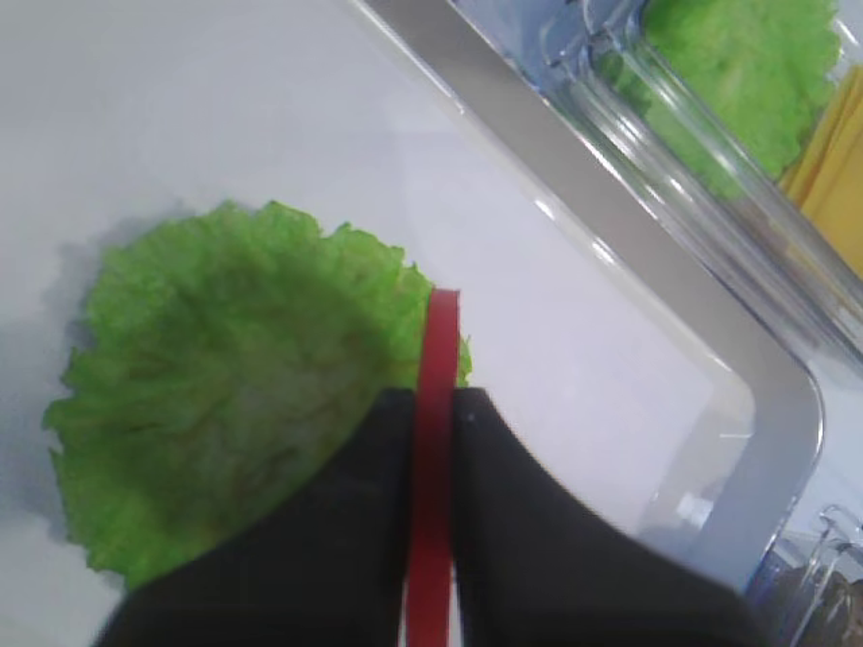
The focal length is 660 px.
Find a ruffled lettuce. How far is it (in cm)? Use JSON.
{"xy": [228, 379], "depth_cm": 18.2}
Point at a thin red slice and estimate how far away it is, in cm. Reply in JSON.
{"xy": [433, 405], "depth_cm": 11.8}
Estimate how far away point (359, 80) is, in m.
0.221
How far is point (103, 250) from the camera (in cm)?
19.0
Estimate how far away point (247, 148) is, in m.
0.206
